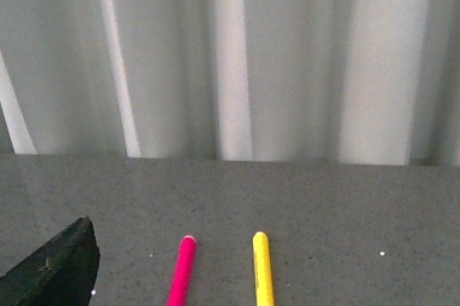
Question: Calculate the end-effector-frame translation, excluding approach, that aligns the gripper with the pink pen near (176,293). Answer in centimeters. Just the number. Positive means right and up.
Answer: [-7.4, -28.4]

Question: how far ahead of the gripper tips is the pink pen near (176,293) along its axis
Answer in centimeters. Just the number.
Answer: 23.0

